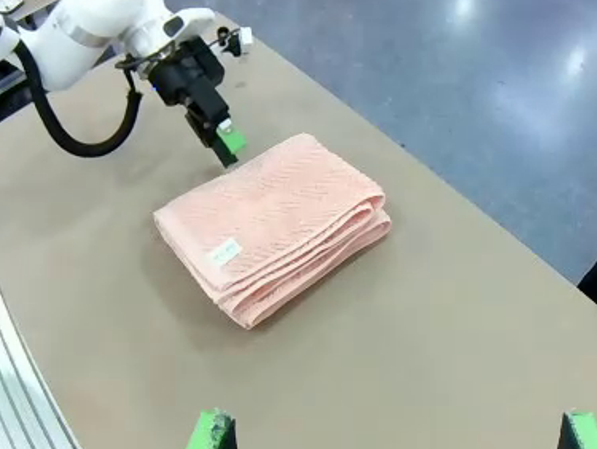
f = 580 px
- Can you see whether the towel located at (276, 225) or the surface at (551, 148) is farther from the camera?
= surface at (551, 148)
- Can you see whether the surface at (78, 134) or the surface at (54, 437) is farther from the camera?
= surface at (78, 134)
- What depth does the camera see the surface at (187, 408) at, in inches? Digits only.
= 24.2
